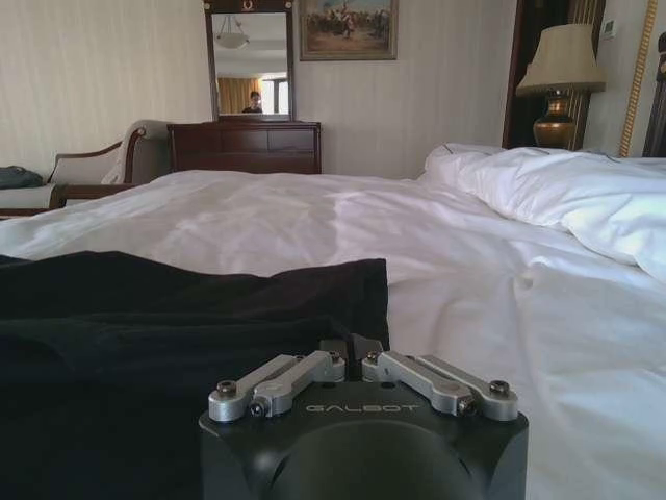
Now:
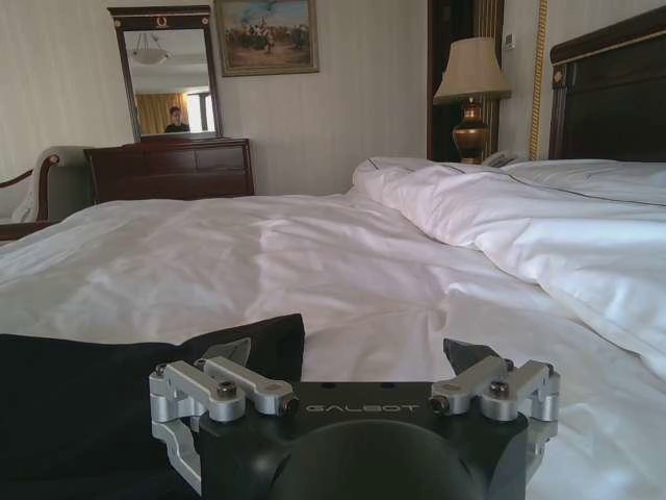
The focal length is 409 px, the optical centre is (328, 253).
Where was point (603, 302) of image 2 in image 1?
out of view
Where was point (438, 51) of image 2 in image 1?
[525, 42]
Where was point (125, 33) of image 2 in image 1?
[213, 16]
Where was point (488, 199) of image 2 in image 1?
[582, 177]
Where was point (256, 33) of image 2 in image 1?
[336, 18]
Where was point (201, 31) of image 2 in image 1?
[283, 15]
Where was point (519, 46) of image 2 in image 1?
[621, 34]
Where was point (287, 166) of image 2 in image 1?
[355, 153]
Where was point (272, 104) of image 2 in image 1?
[346, 90]
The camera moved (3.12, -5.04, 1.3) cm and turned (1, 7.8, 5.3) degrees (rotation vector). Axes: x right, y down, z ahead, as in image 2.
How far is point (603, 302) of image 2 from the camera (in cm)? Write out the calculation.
Match in image 1: out of view, so can't triangulate
Depth by eye ≈ 40.1 cm
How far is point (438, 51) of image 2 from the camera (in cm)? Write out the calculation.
Match in image 1: (525, 42)
Lens distortion: small
Corrected for the turn = (525, 42) rotated by (-1, -7.8, -5.3) degrees = (441, 47)
Shift in y = 47 − 51 = -4 px, too small to triangulate
Depth by eye ≈ 336.4 cm
